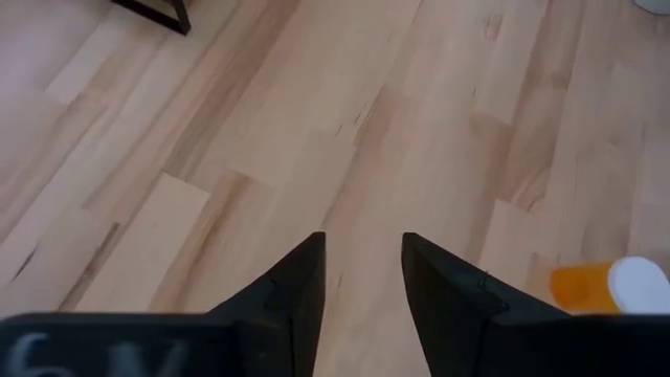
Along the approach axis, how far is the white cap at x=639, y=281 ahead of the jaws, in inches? Along where the gripper points, the separation between its tips and the white cap at x=639, y=281 is 4.4 inches.
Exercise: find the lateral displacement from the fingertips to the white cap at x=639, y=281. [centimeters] Taken left-right from the claw, the white cap at x=639, y=281 is located 20.9 centimeters to the right.
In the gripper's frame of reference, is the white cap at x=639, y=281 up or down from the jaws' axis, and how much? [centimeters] The gripper's vertical error to the white cap at x=639, y=281, expressed in its own frame, is 8.9 centimeters down.
